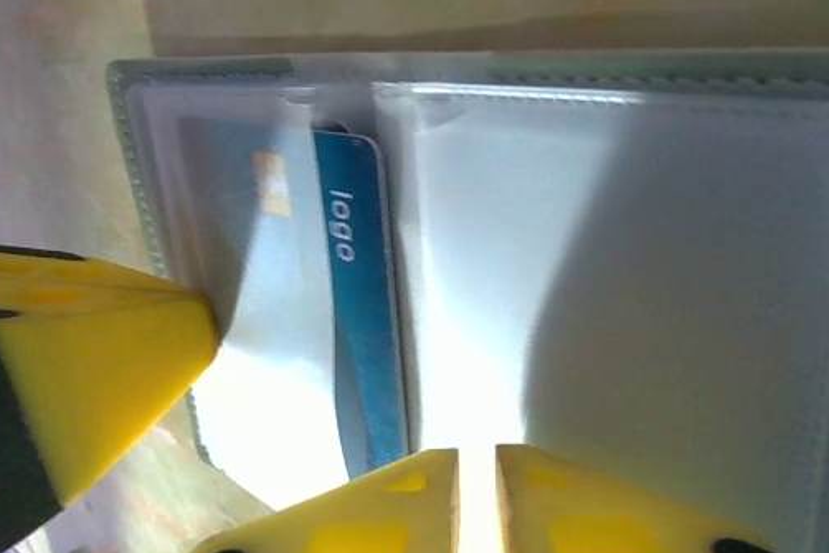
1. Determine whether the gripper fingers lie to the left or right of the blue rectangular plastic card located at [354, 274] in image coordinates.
Right.
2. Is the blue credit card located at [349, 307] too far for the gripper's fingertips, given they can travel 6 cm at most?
Nope.
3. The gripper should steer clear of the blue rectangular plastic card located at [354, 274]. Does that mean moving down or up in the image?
Down.
